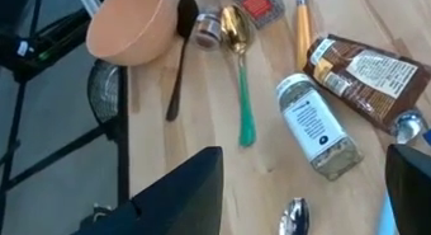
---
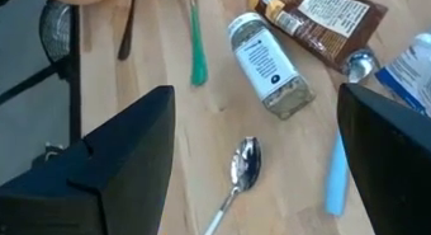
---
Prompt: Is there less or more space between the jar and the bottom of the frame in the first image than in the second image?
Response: Less.

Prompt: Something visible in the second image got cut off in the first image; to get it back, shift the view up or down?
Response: Down.

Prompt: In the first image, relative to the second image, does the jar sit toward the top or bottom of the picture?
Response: Bottom.

